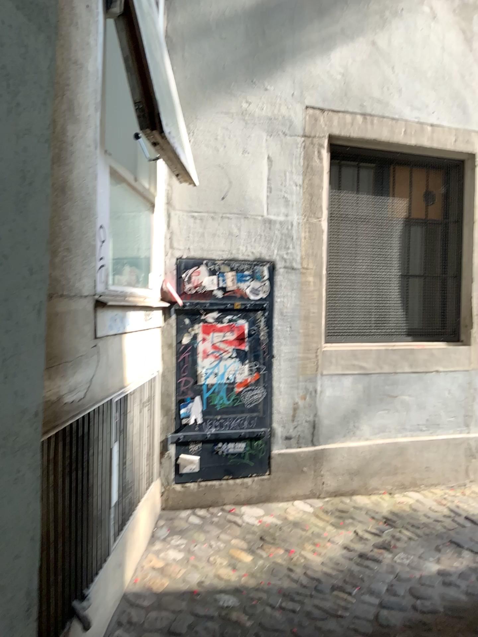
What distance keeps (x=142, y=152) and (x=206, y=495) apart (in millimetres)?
1953

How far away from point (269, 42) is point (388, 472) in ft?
8.93

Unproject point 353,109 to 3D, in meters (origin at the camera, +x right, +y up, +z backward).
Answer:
(0.70, 1.27, -3.26)

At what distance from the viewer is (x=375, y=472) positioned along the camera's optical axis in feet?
11.1

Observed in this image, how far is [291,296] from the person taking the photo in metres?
3.18

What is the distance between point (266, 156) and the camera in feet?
10.1

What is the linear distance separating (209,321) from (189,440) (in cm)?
68

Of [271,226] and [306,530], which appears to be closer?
[306,530]

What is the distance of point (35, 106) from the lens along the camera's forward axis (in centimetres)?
121

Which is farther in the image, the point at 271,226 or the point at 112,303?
the point at 271,226

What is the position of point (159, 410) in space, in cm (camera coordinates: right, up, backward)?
(-44, -51, -290)

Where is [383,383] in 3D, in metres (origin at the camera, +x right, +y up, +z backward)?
(0.92, -0.43, -3.40)

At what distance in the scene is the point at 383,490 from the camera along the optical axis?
337 cm

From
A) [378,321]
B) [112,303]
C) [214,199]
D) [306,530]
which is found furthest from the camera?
[378,321]

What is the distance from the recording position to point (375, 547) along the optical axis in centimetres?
267

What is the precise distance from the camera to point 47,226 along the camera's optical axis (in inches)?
53.0

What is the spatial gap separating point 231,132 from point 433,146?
137 cm

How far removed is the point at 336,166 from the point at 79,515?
8.31 ft

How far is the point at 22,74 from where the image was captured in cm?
116

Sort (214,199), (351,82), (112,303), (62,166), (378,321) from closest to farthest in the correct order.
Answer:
(62,166)
(112,303)
(214,199)
(351,82)
(378,321)

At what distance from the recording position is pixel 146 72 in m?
1.90

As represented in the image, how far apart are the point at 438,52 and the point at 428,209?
100cm

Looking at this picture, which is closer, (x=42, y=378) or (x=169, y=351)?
(x=42, y=378)
